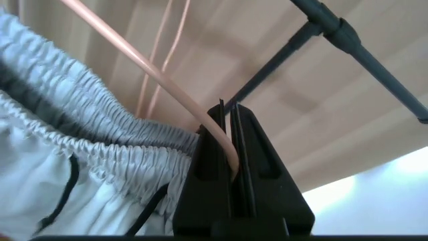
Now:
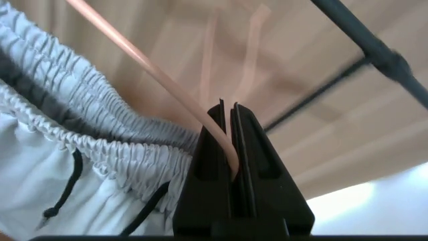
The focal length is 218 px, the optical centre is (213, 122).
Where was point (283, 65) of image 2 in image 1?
[253, 52]
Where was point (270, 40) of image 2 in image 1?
[236, 24]
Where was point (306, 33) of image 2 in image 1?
[273, 15]
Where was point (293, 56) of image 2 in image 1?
[262, 42]
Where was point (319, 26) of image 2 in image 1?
[285, 8]
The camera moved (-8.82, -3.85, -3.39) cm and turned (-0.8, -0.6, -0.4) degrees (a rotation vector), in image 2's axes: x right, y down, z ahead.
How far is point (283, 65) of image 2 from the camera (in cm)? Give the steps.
In image 1: (253, 52)
Lens distortion: small
Corrected for the turn = (253, 52) rotated by (0.8, 0.6, 0.4) degrees = (256, 49)
Disparity in x = 256 - 283 = -27 px
Pixels from centre = 256 - 213 = 43 px
Depth = (focal length * move right - pixels from centre * move ahead) / disparity = (218 * (-8.82) - 43 * (-3.39)) / (-27) = (-1922.76 - (-145.77)) / (-27) = -1776.99 / (-27) = 65.8 cm
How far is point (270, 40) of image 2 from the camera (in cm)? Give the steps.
In image 1: (236, 24)
Lens distortion: small
Corrected for the turn = (236, 24) rotated by (0.8, 0.6, 0.4) degrees = (239, 20)
Disparity in x = 239 - 270 = -31 px
Pixels from centre = 239 - 213 = 26 px
Depth = (focal length * move right - pixels from centre * move ahead) / disparity = (218 * (-8.82) - 26 * (-3.39)) / (-31) = (-1922.76 - (-88.14)) / (-31) = -1834.62 / (-31) = 59.2 cm
